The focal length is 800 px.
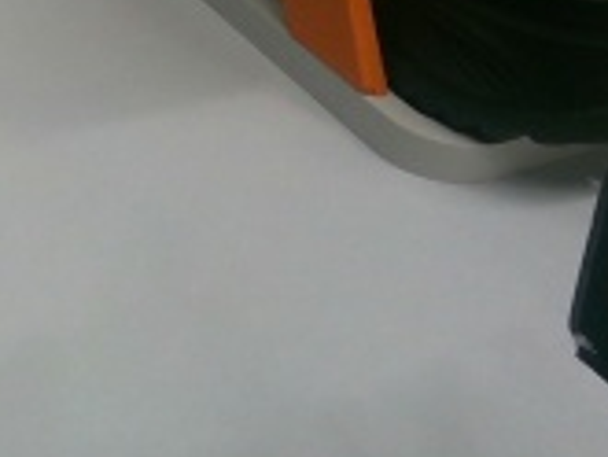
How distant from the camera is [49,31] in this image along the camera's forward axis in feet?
0.813

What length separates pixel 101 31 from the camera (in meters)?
0.253

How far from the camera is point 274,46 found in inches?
9.92

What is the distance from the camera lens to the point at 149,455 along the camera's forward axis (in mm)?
145

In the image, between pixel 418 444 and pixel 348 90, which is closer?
pixel 418 444

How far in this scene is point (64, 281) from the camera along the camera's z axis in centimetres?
17.1

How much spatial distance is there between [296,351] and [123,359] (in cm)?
3.5

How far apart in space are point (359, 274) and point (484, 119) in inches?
2.14

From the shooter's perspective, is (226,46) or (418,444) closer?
(418,444)

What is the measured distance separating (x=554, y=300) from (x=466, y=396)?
3.8 cm

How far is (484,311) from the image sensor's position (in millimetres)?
188

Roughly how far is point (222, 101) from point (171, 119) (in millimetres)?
19

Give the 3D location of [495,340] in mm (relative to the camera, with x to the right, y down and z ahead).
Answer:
(38, 23, 183)

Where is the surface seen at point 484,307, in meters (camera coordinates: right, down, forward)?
(0.038, 0.017, 0.190)

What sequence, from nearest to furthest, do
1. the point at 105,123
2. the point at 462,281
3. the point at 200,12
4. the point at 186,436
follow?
the point at 186,436, the point at 462,281, the point at 105,123, the point at 200,12

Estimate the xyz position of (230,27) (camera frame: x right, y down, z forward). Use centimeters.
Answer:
(-2.5, -6.8, 26.8)

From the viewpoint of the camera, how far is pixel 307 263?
190 mm

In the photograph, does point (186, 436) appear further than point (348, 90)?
No

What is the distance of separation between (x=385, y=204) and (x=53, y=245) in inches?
3.29

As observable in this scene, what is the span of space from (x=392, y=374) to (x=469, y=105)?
77 mm

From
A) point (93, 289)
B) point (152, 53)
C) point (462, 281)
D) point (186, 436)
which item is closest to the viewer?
point (186, 436)

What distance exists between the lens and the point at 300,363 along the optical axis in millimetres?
168

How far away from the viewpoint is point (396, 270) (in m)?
0.193
